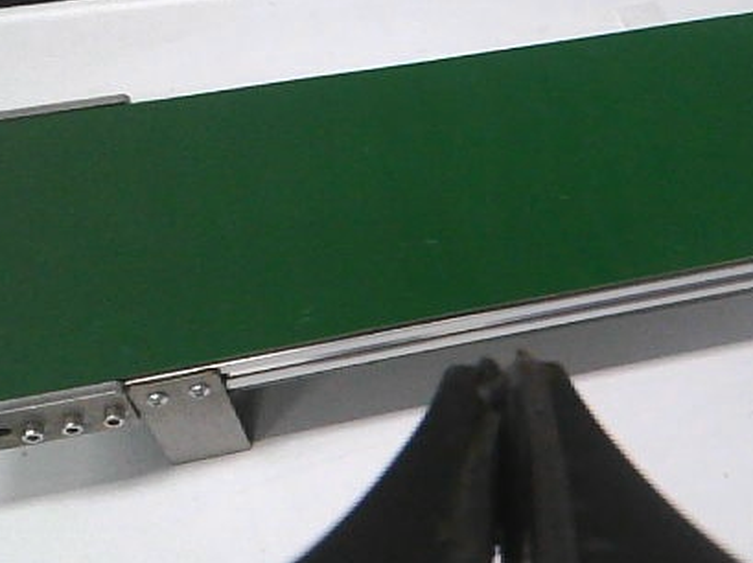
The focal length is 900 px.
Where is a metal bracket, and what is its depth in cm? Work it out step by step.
Location: (188, 413)
Opposite edges: (147, 424), (233, 407)
Span in the image = sqrt((233 - 147)**2 + (424 - 407)**2) = 88 px
True span ~ 3.3 cm
Distance from the camera = focal length * true span / span in the image = 900 * 3.3 / 88 = 33.8 cm
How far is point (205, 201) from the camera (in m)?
0.39
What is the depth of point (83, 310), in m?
0.36
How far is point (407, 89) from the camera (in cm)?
43.6
